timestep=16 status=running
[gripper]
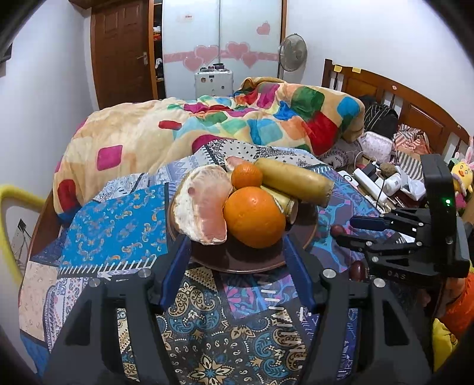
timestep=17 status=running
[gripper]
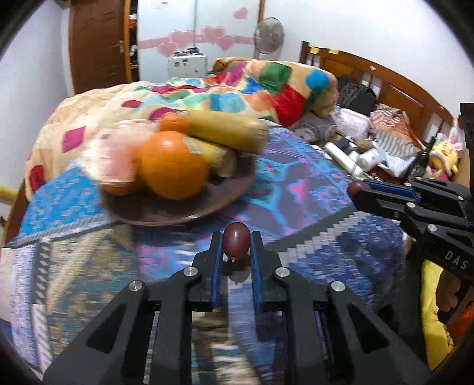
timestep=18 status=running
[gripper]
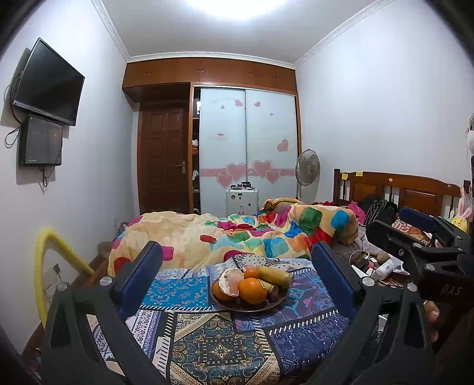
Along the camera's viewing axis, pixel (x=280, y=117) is 2381 millimetres out.
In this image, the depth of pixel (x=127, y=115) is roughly 2249 millimetres.
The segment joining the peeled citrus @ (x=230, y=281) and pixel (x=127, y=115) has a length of 2859 millimetres.
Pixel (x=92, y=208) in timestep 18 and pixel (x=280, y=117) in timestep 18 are 2584 millimetres apart.
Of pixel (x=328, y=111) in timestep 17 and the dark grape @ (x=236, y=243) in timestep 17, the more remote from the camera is pixel (x=328, y=111) in timestep 17.
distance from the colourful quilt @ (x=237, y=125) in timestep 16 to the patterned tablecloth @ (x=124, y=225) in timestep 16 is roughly 472 millimetres
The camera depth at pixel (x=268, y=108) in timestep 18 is 2334 millimetres.
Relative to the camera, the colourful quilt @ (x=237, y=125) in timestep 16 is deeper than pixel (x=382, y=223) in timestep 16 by 403 millimetres.
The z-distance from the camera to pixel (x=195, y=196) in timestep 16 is 160 millimetres.
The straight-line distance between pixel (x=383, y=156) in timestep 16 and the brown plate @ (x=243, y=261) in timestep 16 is 948 millimetres.
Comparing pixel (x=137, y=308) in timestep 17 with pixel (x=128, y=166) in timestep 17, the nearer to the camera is pixel (x=137, y=308) in timestep 17.
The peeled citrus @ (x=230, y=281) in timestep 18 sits 364 millimetres from the camera.
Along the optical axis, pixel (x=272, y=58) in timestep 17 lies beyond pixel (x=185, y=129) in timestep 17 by 1399 millimetres.
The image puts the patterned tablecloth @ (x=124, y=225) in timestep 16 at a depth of 226 millimetres.
